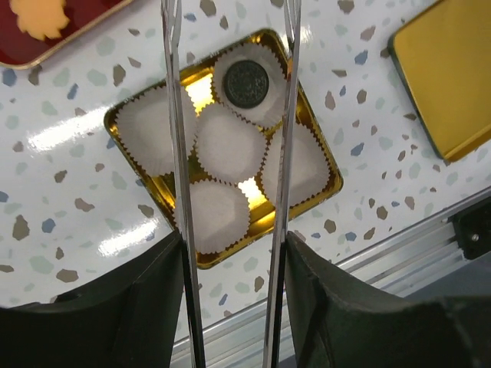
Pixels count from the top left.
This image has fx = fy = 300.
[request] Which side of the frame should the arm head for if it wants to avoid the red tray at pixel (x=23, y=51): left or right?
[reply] right
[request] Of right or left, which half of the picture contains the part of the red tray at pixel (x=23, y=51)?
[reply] left
